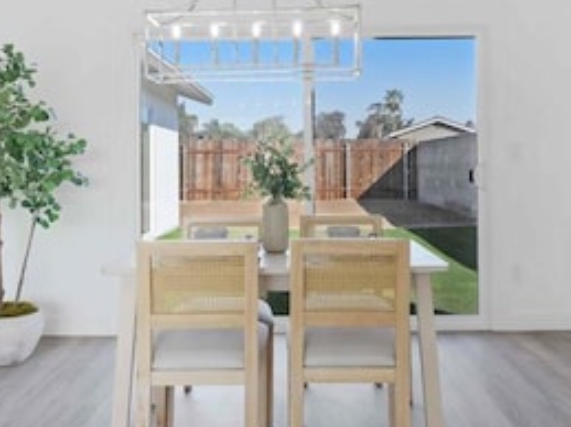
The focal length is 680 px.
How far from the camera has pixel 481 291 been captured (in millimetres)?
4672

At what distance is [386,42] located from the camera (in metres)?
4.60

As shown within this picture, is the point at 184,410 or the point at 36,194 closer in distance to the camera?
the point at 184,410

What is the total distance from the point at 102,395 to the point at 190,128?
76.6 inches

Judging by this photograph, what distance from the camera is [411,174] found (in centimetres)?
467

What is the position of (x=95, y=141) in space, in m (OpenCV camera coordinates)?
(-1.29, -0.50, 4.63)

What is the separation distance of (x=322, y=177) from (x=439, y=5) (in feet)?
4.68

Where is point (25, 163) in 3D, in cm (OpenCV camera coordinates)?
(-153, -30, 404)

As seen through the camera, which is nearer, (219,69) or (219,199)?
(219,69)

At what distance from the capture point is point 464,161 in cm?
464

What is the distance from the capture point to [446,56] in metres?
4.60

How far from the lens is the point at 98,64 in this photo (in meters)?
4.60

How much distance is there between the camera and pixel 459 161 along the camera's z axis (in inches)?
183

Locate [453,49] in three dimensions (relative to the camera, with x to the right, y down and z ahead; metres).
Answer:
(1.16, -1.14, 4.60)

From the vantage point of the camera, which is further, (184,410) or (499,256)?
(499,256)

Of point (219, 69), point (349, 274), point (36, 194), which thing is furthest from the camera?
point (36, 194)

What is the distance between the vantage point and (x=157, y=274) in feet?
8.12

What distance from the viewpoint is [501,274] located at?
464cm

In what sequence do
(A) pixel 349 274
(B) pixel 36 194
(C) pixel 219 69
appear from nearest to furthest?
(A) pixel 349 274 < (C) pixel 219 69 < (B) pixel 36 194

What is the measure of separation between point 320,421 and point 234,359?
84cm

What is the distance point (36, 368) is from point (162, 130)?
174 cm

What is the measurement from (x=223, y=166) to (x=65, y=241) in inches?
46.5

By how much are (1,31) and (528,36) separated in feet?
11.8
